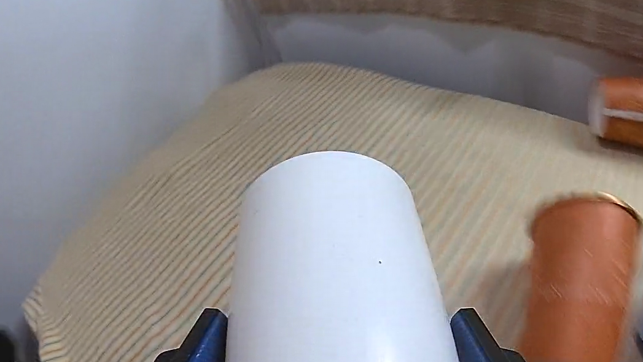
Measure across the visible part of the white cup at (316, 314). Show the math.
Real size ~ 6.3 cm
Endpoints: (229, 314), (446, 314)
Size in pixels = 446 - 229 = 217 px
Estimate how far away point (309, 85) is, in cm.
42.2
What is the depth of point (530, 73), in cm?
32.9
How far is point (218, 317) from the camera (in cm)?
10.7
